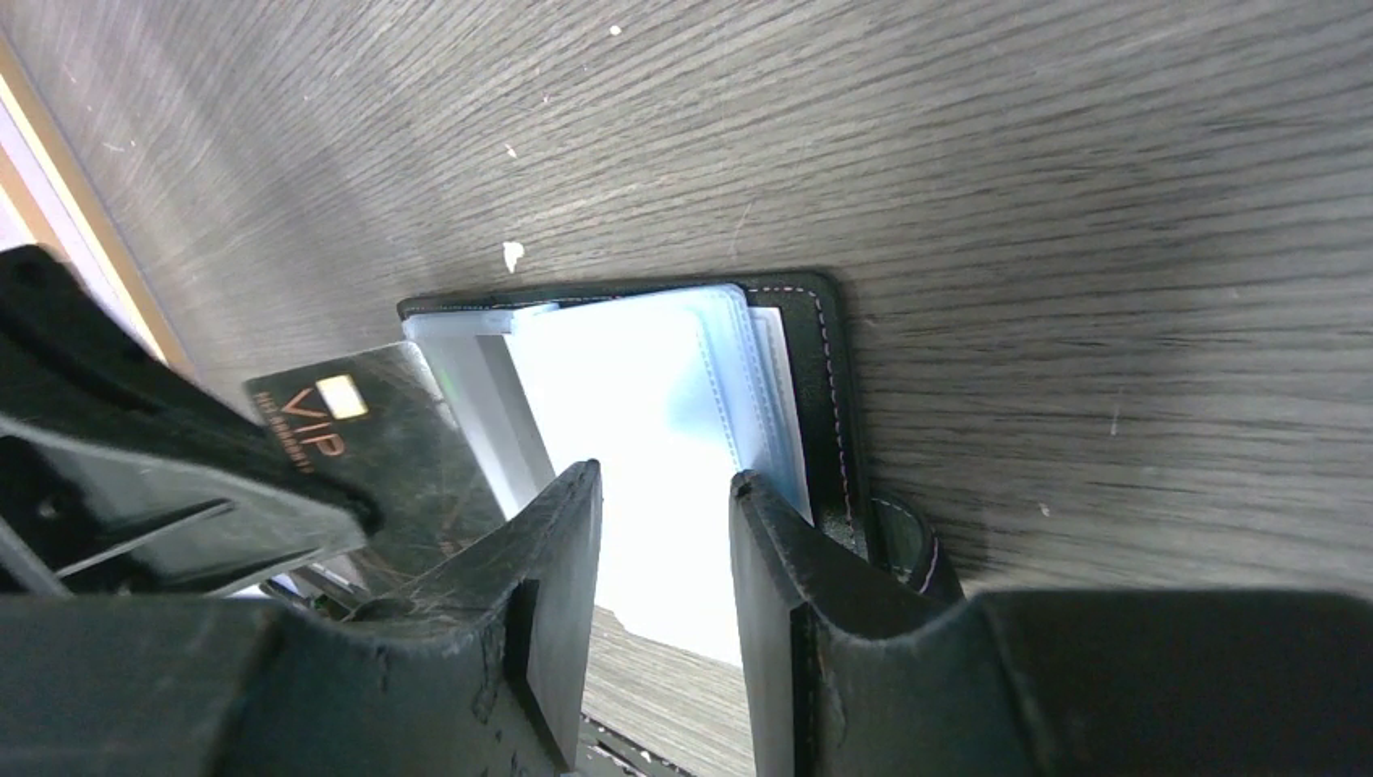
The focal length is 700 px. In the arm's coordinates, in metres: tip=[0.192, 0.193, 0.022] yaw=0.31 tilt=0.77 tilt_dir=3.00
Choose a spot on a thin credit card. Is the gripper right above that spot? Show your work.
Thin credit card: pixel (360, 421)
Where the gripper would land: (685, 466)
Gap right in the picture ≈ -0.077 m
Gap up in the picture ≈ -0.005 m, ignoring height (the point only appears above the landing spot because of the viewpoint)
Picture right, in the arm's axes = (cos(yaw), sin(yaw)) = (cos(0.31), sin(0.31)) = (0.952, 0.305)
Picture up, in the arm's axes = (-sin(yaw), cos(yaw)) = (-0.305, 0.952)
Move = gap right · picture right + gap up · picture up = -0.077 · (0.952, 0.305) + (-0.005) · (-0.305, 0.952) = (-0.072, -0.028) m
Goal = tip + move = (0.192, 0.193) + (-0.072, -0.028) = (0.120, 0.165) m
Length of the move = √((-0.072)² + (-0.028)²) = 0.077 m
Lined up (within 0.02 m)? 0.077 ≥ 0.02, so no
